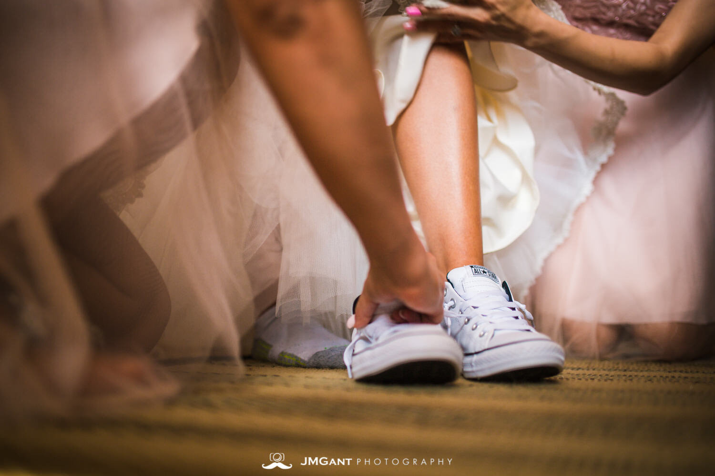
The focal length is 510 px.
Q: How far is the white ankle sock from where the picture was taken?
A: 666 mm
Q: Estimate the distance from the camera to the shoe tongue at (473, 280).
A: 557 mm
Q: Tell me which of the surface at (302, 278) and the white converse sneaker at (495, 328) is more distant from the lens.
A: The surface at (302, 278)
Q: Guess how far the surface at (125, 243) is from the lens.
A: 547 mm
Q: How far from the camera would you say the surface at (399, 240) is?
A: 398 mm
Q: how far away is the surface at (428, 8) from the camera in this shot
A: 634 mm
Q: distance the white converse sneaker at (495, 328) and the white ankle sock at (297, 343)
A: 273 mm
